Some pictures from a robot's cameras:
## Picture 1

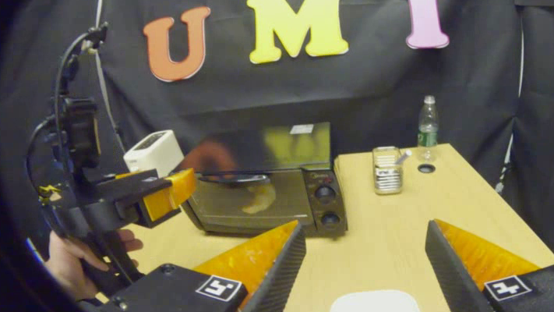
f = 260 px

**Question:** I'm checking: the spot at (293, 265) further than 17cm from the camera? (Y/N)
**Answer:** N

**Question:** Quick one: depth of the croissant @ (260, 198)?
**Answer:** 49.2cm

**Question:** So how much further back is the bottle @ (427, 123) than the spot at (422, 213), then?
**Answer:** 12.8cm

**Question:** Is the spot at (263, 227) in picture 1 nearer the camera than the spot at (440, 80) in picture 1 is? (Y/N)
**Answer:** Y

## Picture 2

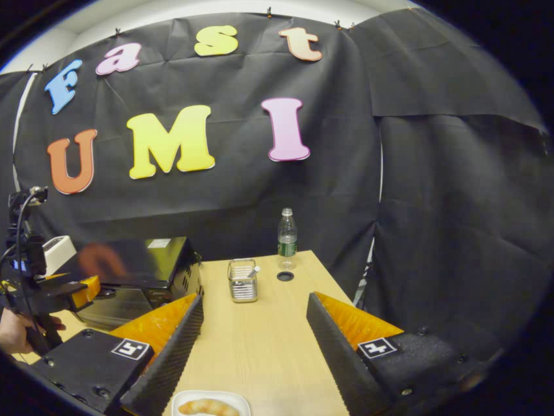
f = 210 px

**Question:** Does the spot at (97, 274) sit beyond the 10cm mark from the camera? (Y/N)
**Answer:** Y

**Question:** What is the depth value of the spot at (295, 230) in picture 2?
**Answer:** 65.0cm

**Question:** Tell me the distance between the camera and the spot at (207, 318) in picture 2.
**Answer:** 43.6cm

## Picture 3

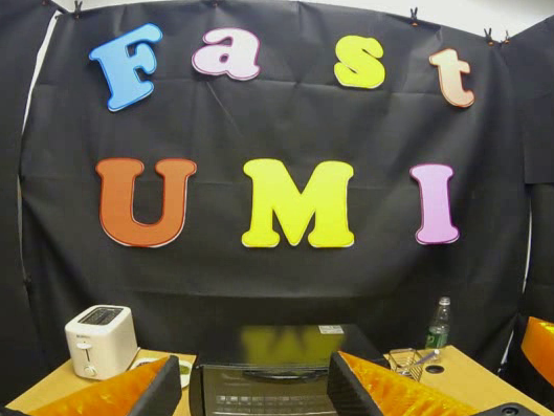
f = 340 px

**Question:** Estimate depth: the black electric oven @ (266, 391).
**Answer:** 44.8cm

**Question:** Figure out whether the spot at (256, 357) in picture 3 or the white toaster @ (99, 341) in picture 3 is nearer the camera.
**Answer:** the spot at (256, 357) in picture 3

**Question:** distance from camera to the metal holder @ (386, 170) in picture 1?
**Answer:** 58.7cm

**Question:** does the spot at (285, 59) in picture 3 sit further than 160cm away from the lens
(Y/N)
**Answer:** N

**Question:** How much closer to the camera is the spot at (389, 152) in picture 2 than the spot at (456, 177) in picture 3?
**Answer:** 15.4cm

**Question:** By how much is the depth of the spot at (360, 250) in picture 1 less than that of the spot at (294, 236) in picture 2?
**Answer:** 19.2cm

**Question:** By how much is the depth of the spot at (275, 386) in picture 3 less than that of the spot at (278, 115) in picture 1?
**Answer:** 46.2cm

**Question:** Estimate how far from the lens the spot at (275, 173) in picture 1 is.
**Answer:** 45.0cm

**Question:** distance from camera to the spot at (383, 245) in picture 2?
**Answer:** 87.2cm

